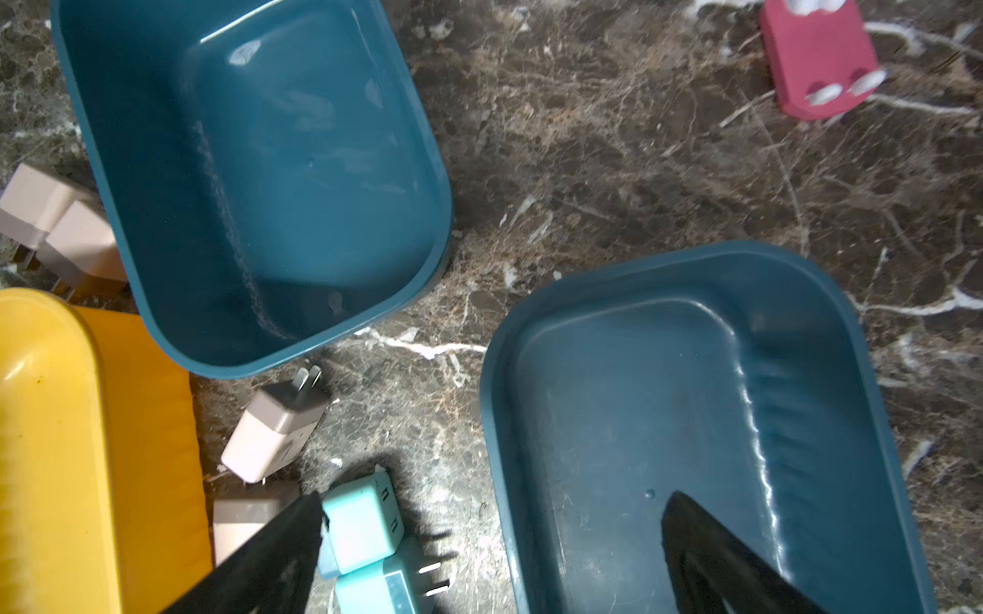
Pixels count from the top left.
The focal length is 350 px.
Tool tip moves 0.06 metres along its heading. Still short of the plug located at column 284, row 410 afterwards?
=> Yes.
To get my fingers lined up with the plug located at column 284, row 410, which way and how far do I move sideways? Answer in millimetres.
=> For the plug located at column 284, row 410: 112 millimetres to the left.
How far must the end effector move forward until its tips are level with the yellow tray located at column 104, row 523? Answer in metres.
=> About 0.044 metres, forward only.
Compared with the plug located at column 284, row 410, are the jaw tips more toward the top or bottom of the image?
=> The jaw tips are closer to the bottom edge than the plug located at column 284, row 410.
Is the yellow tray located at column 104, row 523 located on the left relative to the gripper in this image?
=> Yes.
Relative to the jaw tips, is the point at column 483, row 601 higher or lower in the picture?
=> In the picture, the point at column 483, row 601 appears lower than the jaw tips.
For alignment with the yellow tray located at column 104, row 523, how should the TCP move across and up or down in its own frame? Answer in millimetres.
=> The in-plane displacement from the gripper axis to the yellow tray located at column 104, row 523 amounts to 189 millimetres to the left and 74 millimetres down.
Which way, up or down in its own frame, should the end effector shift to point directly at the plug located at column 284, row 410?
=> For pointing at the plug located at column 284, row 410, the required vertical shift in the gripper frame is down.
